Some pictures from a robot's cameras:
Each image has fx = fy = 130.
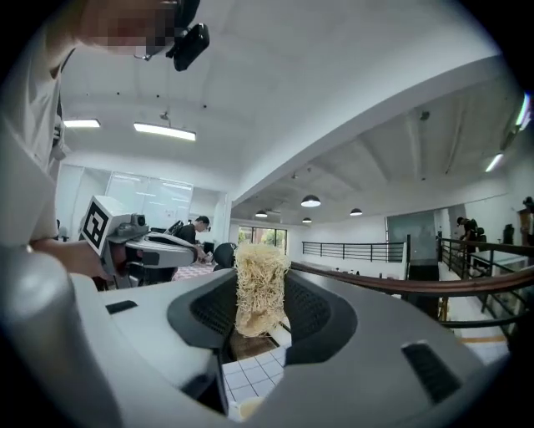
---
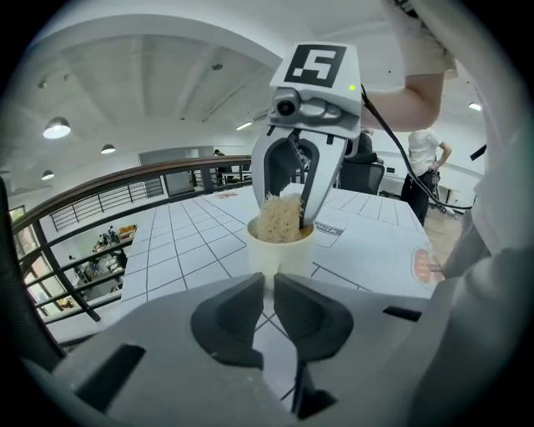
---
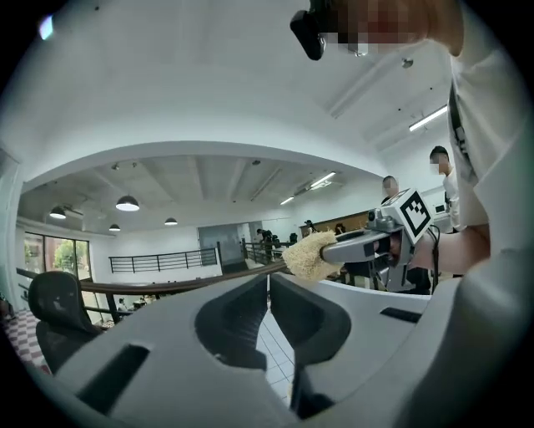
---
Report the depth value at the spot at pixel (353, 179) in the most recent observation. 4.65 meters
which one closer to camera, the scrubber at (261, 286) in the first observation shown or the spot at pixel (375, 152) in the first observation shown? the scrubber at (261, 286) in the first observation shown
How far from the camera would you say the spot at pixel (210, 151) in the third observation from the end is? 3.16 meters
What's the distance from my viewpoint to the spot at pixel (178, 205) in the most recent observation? 5.56 meters
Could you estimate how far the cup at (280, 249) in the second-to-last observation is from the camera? 0.12 meters
